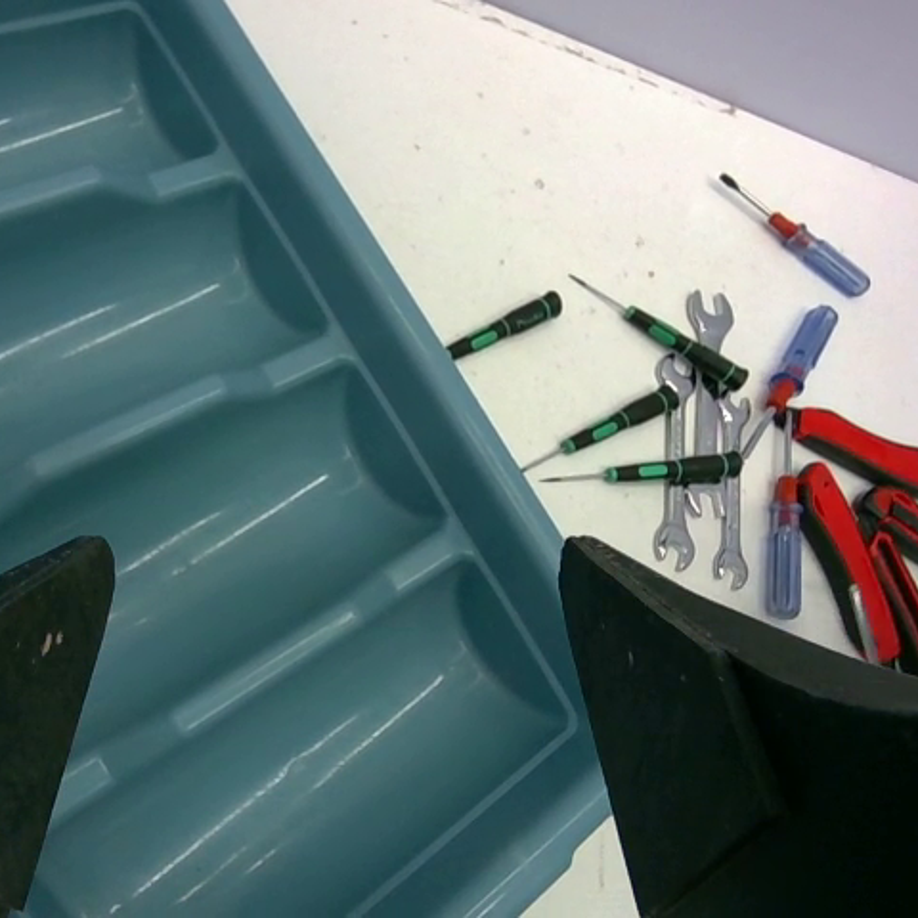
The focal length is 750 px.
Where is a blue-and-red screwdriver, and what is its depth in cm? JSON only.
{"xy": [813, 249], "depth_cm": 61.3}
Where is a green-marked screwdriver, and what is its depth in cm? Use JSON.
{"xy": [699, 469], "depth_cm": 49.4}
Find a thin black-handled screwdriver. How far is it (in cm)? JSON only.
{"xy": [708, 362], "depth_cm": 52.8}
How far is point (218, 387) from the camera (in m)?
0.34
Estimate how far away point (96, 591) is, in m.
0.14
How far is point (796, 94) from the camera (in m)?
0.64
